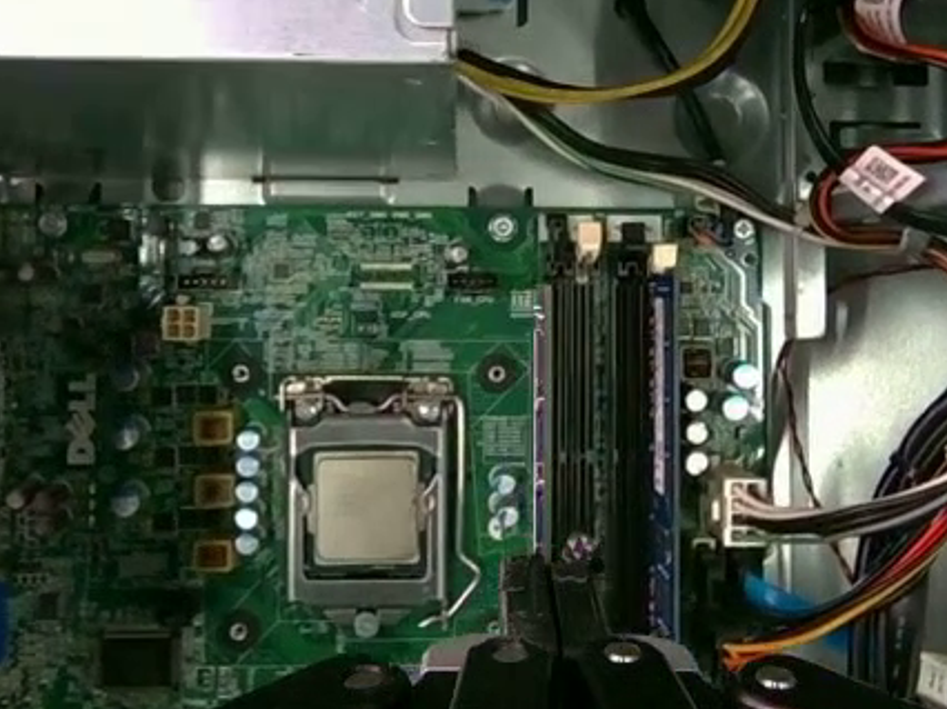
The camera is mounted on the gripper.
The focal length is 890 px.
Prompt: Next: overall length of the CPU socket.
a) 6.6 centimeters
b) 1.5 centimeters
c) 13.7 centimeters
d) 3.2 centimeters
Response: a) 6.6 centimeters

